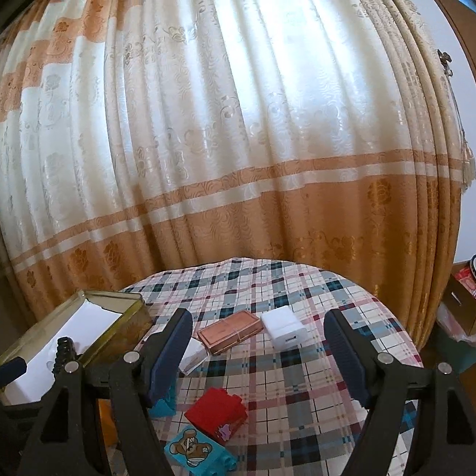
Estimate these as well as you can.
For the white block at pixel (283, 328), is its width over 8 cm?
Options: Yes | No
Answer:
No
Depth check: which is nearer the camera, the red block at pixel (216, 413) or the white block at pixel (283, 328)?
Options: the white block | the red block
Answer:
the red block
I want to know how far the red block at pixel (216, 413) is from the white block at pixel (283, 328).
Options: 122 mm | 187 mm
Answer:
122 mm
